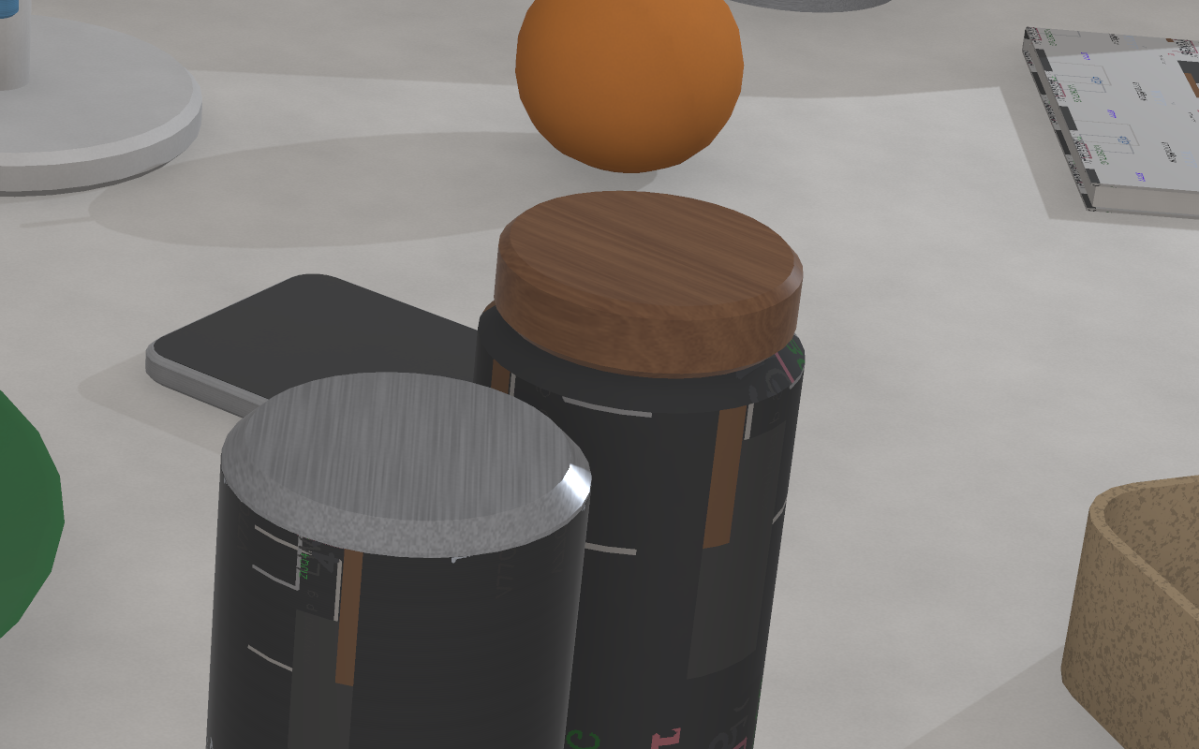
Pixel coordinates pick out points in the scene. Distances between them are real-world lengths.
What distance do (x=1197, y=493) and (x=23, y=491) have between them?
27.6cm

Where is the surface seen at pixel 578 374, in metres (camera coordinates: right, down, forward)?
(-0.004, 0.000, 0.624)

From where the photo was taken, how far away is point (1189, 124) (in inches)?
43.49

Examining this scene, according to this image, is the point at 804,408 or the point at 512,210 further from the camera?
the point at 512,210

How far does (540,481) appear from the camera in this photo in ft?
1.905

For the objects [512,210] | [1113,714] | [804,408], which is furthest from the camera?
[512,210]

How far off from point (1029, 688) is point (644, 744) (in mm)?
154

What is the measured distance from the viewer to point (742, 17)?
118.9 centimetres

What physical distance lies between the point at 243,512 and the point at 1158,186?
0.539 meters

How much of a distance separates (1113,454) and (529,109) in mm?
234

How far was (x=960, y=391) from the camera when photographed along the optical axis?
0.920m

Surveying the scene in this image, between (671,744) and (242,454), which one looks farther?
(671,744)

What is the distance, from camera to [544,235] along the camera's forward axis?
640mm

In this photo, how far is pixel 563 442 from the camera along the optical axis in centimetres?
59.5

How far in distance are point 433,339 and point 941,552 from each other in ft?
0.513

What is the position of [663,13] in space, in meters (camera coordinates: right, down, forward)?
(0.019, -0.110, 1.007)

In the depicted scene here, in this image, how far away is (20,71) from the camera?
1.019 metres

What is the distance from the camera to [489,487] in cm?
57.7

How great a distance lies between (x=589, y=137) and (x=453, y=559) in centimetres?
46.4

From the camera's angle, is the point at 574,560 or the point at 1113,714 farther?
the point at 1113,714

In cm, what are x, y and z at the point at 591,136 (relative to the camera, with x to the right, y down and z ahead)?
(-0.2, -7.3, 101.5)

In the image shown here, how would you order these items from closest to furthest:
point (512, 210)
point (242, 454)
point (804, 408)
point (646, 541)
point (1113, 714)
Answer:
point (242, 454), point (646, 541), point (1113, 714), point (804, 408), point (512, 210)

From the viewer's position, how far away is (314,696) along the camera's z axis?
0.576 m
